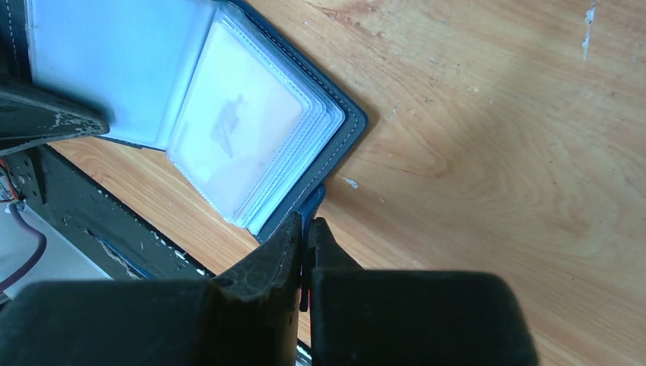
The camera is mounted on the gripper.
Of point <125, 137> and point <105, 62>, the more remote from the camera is point <125, 137>.
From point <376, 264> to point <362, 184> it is 4.5cm.
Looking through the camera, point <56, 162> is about 30.0cm away.
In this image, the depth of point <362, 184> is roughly 15.0cm.
